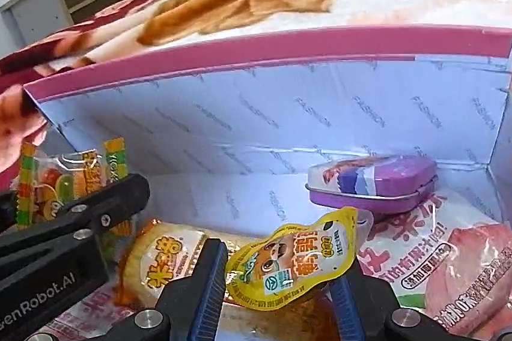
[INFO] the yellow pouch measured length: 4.3 centimetres
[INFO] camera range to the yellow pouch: 10.3 centimetres
